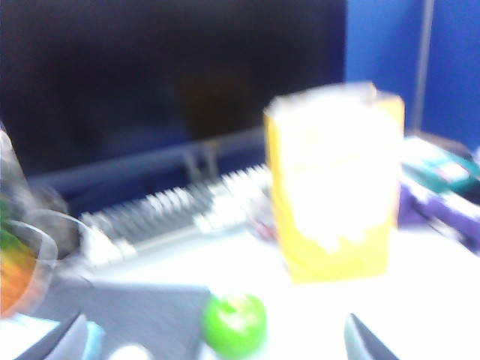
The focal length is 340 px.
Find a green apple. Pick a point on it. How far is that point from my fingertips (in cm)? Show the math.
Where the fingertips would meet: pixel (213, 317), depth ≈ 9.5 cm
Green apple: pixel (234, 319), depth ≈ 39.0 cm
Ahead = object depth − fingertip depth = 39.0 − 9.5 = 29.5 cm
Right of the fingertips ≈ -0.4 cm
Down from the fingertips ≈ 12.0 cm
Total distance = √(ahead² + right² + down²) = √(29.5² + (-0.4)² + 12.0²) = 31.8 cm
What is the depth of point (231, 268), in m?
0.57
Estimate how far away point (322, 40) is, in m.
0.66
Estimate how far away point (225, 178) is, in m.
0.76
